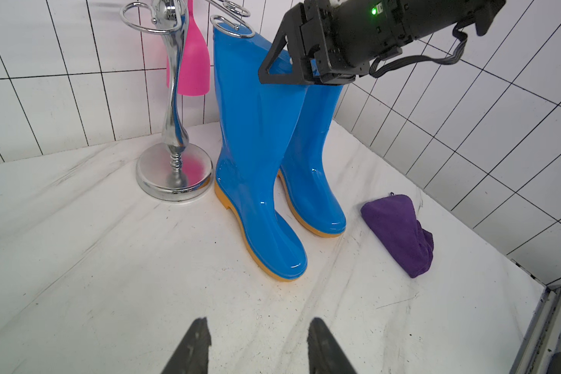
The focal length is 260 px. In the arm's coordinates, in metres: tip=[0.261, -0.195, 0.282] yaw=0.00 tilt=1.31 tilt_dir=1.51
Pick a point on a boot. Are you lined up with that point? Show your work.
Boot: pixel (258, 108)
Spot straight below the gripper: below the picture
Gap right in the picture ≈ 0.026 m
Gap up in the picture ≈ 0.273 m
Picture right, in the arm's axes = (cos(yaw), sin(yaw)) = (cos(0.00), sin(0.00)) = (1.000, 0.000)
Picture up, in the arm's axes = (-sin(yaw), cos(yaw)) = (0.000, 1.000)
Move = gap right · picture right + gap up · picture up = 0.026 · (1.000, 0.000) + 0.273 · (0.000, 1.000) = (0.026, 0.273) m
Goal = tip + move = (0.261, -0.195) + (0.026, 0.273) = (0.287, 0.078) m
Distance to move = √(0.026² + 0.273²) = 0.274 m
Lined up (within 0.02 m)? 0.274 ≥ 0.02, so no
